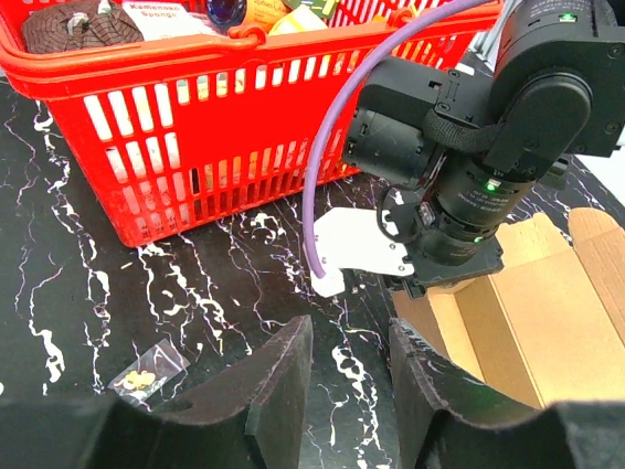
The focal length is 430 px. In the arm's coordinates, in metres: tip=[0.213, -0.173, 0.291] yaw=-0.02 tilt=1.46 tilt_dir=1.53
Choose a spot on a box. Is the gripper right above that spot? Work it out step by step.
Box: pixel (575, 324)
Spot straight below the gripper: (276, 465)
Gap right in the picture ≈ 0.261 m
Gap up in the picture ≈ 0.120 m
Picture right, in the arm's axes = (cos(yaw), sin(yaw)) = (cos(-0.02), sin(-0.02)) = (1.000, -0.020)
Picture up, in the arm's axes = (-sin(yaw), cos(yaw)) = (0.020, 1.000)
Move = gap right · picture right + gap up · picture up = 0.261 · (1.000, -0.020) + 0.120 · (0.020, 1.000) = (0.263, 0.115) m
Target = tip + move = (0.213, -0.173) + (0.263, 0.115) = (0.476, -0.058) m
Distance to move = √(0.263² + 0.115²) = 0.287 m
Lined up (within 0.02 m)? 0.287 ≥ 0.02, so no
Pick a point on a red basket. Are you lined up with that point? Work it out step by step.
Red basket: pixel (190, 131)
Spot straight below the gripper: (276, 465)
Gap right in the picture ≈ -0.109 m
Gap up in the picture ≈ 0.223 m
Picture right, in the arm's axes = (cos(yaw), sin(yaw)) = (cos(-0.02), sin(-0.02)) = (1.000, -0.020)
Picture up, in the arm's axes = (-sin(yaw), cos(yaw)) = (0.020, 1.000)
Move = gap right · picture right + gap up · picture up = -0.109 · (1.000, -0.020) + 0.223 · (0.020, 1.000) = (-0.105, 0.225) m
Target = tip + move = (0.213, -0.173) + (-0.105, 0.225) = (0.108, 0.052) m
Distance to move = √((-0.105)² + 0.225²) = 0.248 m
Lined up (within 0.02 m)? 0.248 ≥ 0.02, so no
